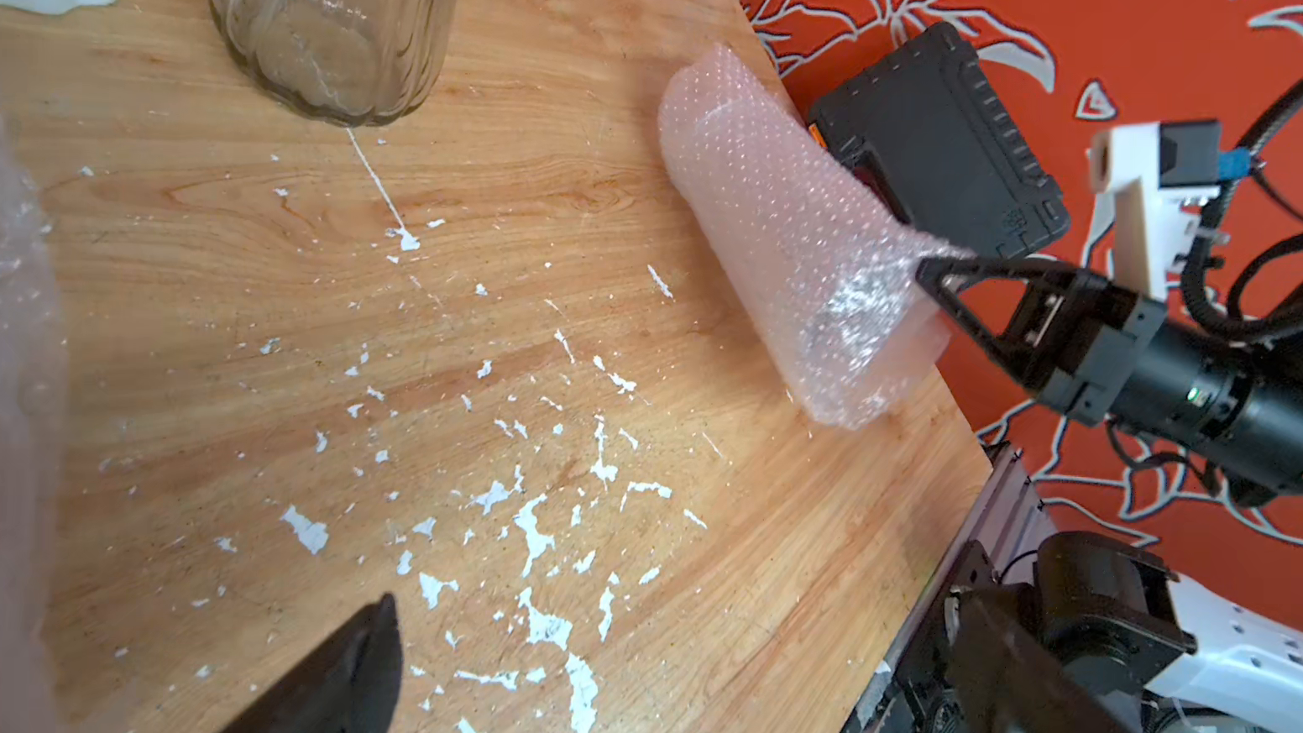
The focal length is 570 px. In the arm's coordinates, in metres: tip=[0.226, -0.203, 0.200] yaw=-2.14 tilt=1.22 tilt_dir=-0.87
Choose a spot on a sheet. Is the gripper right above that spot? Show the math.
Sheet: pixel (784, 234)
Going straight down, the gripper lands at: (376, 703)
Offset right in the image ≈ 0.151 m
Offset up in the image ≈ 0.239 m
Image right, in the arm's axes = (cos(yaw), sin(yaw)) = (cos(-2.14), sin(-2.14)) = (-0.539, -0.842)
Image up, in the arm's axes = (-sin(yaw), cos(yaw)) = (0.842, -0.539)
Move = offset right * image right + offset up * image up = 0.151 * (-0.539, -0.842) + 0.239 * (0.842, -0.539) = (0.120, -0.256) m
New position = tip + move = (0.226, -0.203) + (0.120, -0.256) = (0.346, -0.459) m
Length of the move = sqrt(0.120^2 + (-0.256)^2) = 0.283 m
Lined up (within 0.02 m)? 0.283 >= 0.02, so no
